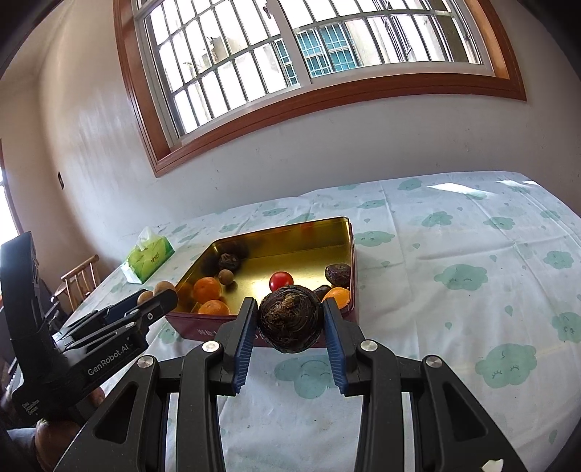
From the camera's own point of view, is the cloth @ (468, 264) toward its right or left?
right
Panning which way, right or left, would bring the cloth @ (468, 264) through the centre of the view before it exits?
right
